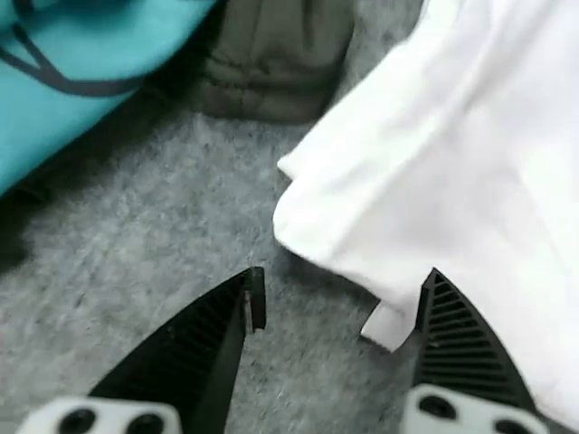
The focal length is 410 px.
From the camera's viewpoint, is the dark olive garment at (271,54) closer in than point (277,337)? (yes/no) yes
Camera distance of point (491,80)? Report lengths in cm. Approximately 14.4 centimetres.
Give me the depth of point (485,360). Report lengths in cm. Roughly 8.8 centimetres.
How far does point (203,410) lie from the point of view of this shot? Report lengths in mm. 82 millimetres, roughly.
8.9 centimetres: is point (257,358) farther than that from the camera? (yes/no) yes
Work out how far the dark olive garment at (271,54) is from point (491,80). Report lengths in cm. Looks like 8.0 centimetres.
